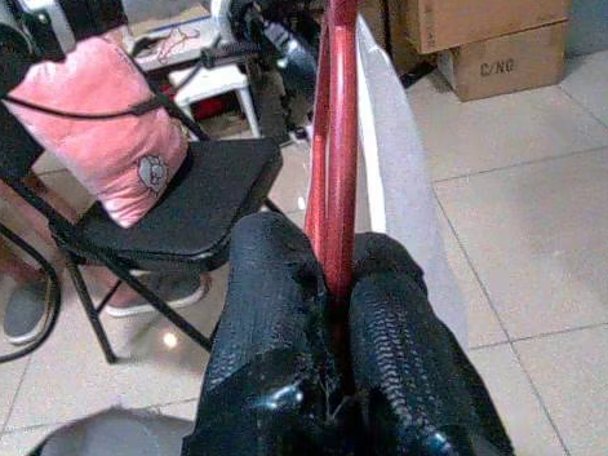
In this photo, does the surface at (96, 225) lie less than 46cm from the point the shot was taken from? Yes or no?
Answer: No.
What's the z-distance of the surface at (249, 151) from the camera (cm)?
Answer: 106.9cm or so.
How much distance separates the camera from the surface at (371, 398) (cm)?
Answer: It's about 6.3cm away.
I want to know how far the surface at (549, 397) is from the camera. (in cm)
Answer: About 95.8cm.
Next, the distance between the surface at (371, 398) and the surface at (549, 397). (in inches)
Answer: The distance is about 40.6in.
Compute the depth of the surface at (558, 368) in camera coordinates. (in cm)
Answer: 98.9cm, roughly.
